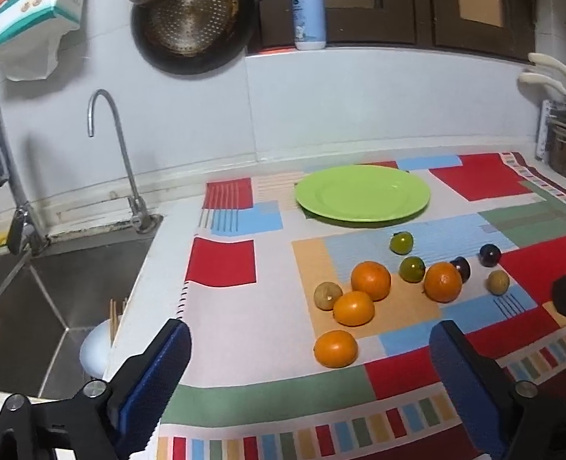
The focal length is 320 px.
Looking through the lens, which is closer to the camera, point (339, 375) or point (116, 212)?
point (339, 375)

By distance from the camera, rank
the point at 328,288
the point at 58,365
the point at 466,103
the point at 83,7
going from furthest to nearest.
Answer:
the point at 466,103 > the point at 58,365 > the point at 83,7 > the point at 328,288

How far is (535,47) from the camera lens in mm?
568

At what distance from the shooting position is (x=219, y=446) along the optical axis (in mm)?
194

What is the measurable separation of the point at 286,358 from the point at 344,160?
0.446 metres

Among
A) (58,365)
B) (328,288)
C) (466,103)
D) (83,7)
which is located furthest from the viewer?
(466,103)

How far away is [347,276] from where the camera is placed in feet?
1.152

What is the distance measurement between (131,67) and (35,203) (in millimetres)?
387

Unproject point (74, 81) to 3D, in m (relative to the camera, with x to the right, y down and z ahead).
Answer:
(-0.412, -0.287, 0.483)

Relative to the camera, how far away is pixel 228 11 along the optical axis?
1.418ft

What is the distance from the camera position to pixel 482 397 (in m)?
0.061

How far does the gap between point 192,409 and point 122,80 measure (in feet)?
1.818

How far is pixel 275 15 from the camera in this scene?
1.753 feet

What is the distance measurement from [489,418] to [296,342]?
233 mm

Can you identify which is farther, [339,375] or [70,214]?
[70,214]

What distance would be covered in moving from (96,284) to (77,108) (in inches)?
13.74

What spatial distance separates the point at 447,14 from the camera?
539 millimetres

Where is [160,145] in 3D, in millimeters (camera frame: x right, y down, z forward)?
(-238, -162, 577)

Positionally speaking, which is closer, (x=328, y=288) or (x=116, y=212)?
(x=328, y=288)

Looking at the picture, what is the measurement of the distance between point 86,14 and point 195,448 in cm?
68.3

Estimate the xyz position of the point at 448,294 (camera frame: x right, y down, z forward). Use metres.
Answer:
(0.161, 0.063, 0.280)

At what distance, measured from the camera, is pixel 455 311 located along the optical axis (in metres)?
0.278

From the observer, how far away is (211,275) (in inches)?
14.69
